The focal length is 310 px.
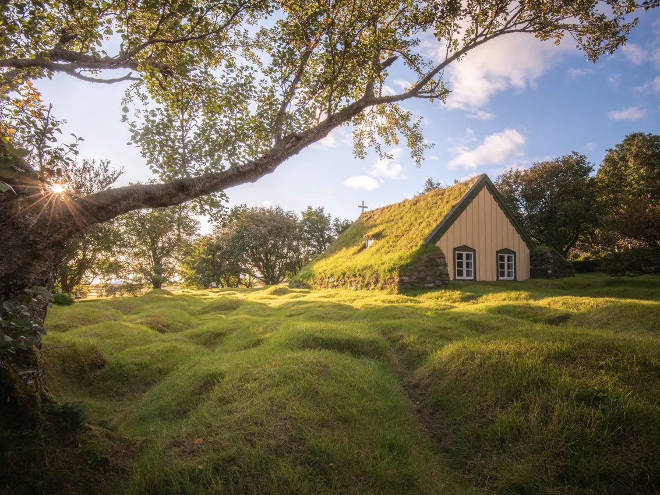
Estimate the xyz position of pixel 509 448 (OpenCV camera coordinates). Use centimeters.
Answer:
(196, 219, 336)

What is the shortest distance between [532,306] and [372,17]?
10.2 meters

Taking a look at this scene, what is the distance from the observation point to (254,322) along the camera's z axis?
1008 cm

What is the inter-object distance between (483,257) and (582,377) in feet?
53.5

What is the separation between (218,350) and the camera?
7618mm

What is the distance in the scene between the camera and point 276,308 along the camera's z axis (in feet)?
45.0

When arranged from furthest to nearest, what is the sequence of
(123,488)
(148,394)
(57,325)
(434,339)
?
(57,325) > (434,339) > (148,394) > (123,488)

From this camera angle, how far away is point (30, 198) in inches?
143

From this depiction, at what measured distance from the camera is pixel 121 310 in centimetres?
1353

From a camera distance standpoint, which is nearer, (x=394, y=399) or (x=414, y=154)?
(x=394, y=399)

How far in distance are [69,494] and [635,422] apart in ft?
17.5

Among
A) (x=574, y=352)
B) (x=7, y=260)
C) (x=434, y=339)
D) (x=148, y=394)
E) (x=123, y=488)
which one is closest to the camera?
(x=123, y=488)

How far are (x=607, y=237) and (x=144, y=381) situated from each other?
21.2 metres

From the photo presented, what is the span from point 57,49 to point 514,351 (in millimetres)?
9171

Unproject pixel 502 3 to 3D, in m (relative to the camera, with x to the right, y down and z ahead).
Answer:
(4.37, -6.18, 7.80)

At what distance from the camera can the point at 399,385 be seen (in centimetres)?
544

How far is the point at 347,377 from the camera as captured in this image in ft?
16.0

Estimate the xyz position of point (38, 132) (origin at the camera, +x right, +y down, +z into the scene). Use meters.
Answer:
(-3.59, -1.42, 3.97)

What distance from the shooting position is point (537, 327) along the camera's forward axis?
7.15 meters

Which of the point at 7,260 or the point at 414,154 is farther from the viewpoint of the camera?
the point at 414,154

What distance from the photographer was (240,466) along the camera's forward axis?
2.90 metres

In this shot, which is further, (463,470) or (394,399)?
(394,399)

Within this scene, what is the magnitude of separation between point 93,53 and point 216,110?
2502 millimetres
